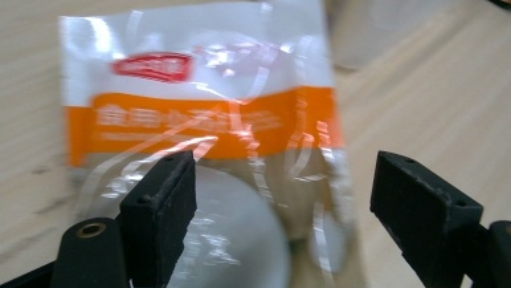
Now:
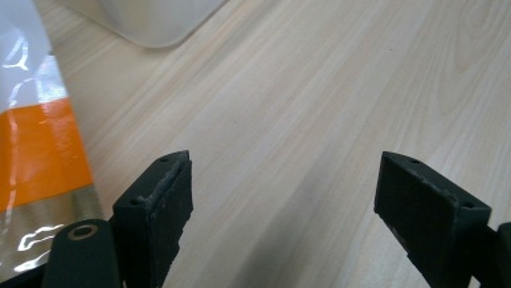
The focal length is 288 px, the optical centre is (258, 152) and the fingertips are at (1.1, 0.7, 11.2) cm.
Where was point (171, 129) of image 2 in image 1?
[355, 128]
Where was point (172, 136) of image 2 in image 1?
[356, 133]
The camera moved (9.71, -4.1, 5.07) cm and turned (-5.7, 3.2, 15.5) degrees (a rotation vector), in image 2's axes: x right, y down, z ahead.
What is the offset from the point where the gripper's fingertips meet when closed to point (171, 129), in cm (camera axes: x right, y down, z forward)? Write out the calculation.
In image 1: (355, 128)
Lens distortion: small
With the camera's turn undone = (355, 128) rotated by (5.7, -3.2, -15.5) degrees = (325, 77)
Disparity in x = 325 - 171 = 154 px
Pixels from centre = 325 - 258 = 67 px
Depth = (focal length × move right - pixels from centre × move ahead) / disparity = (288 × 9.71 - 67 × 5.07) / 154 = (2796.48 - 339.69) / 154 = 2456.79 / 154 = 16.0 cm
Right of the camera = (x - centre x) × depth / focal length = (171 - 258) × 16.0 / 288 = -4.8 cm
Down from the camera = (y - centre y) × depth / focal length = (129 - 152) × 16.0 / 288 = -1.3 cm
Offset = (right, down, depth) - fingertips = (-4.8, -1.3, 16.0) - (1.1, 0.7, 11.2) = (-5.9, -2.0, 4.8) cm
Between the fingers? no
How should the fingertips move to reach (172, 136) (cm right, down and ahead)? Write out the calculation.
In image 1: (356, 133)
Lens distortion: small
With the camera's turn undone = (356, 133) rotated by (5.7, -3.2, -15.5) degrees = (328, 81)
Disparity in x = 328 - 172 = 156 px
Pixels from centre = 328 - 258 = 70 px
Depth = (focal length × move right - pixels from centre × move ahead) / disparity = (288 × 9.71 - 70 × 5.07) / 156 = (2796.48 - 354.9) / 156 = 2441.58 / 156 = 15.7 cm
Right of the camera = (x - centre x) × depth / focal length = (172 - 258) × 15.7 / 288 = -4.7 cm
Down from the camera = (y - centre y) × depth / focal length = (136 - 152) × 15.7 / 288 = -0.9 cm
Offset = (right, down, depth) - fingertips = (-4.7, -0.9, 15.7) - (1.1, 0.7, 11.2) = (-5.8, -1.6, 4.5) cm
Between the fingers? no
